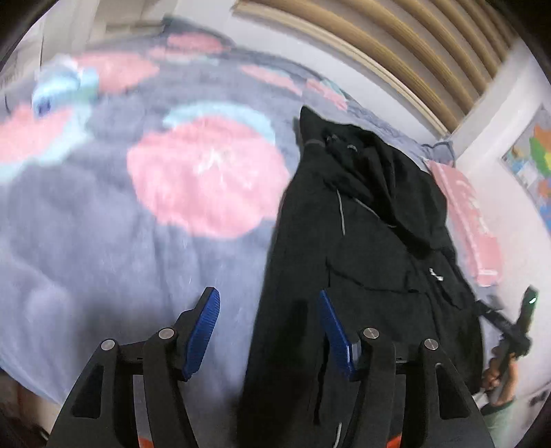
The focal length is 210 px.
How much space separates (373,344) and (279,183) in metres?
0.210

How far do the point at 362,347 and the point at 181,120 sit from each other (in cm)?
31.0

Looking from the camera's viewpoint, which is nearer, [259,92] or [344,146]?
[344,146]

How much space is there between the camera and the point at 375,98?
0.877 meters

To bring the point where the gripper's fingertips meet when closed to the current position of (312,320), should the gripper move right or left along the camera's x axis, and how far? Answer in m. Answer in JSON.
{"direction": "right", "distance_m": 0.032}

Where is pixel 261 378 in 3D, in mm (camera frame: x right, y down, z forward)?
(-6, 92, 114)

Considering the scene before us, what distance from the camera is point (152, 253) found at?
0.459 feet

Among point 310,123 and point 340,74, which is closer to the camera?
point 310,123

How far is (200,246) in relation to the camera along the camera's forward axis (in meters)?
0.158

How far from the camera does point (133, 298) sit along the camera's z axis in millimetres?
116

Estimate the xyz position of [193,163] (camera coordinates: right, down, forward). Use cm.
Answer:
(-8.1, -7.5, 20.2)

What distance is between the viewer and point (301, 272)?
0.175 m

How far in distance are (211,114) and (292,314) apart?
29.6 cm

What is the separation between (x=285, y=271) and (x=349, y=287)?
0.221 feet

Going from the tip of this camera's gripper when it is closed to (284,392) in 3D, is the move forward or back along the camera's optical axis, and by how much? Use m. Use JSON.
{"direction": "back", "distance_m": 0.023}

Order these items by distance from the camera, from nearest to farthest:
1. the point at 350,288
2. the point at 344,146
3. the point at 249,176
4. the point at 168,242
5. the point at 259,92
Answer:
the point at 168,242 → the point at 350,288 → the point at 249,176 → the point at 344,146 → the point at 259,92

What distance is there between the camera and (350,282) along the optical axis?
0.622 ft

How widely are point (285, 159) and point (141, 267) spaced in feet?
0.762

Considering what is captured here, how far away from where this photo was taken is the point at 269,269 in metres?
0.170

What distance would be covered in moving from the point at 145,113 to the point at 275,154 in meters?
0.201

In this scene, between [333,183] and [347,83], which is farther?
[347,83]

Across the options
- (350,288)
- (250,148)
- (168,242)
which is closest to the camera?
(168,242)

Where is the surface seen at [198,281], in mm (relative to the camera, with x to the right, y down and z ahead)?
(-51, 33, 142)

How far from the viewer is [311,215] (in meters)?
0.223

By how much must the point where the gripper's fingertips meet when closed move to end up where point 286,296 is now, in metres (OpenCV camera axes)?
(0.012, 0.012, 0.026)

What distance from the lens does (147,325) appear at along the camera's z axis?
111 millimetres

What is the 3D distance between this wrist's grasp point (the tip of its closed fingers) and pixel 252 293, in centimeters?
2.8
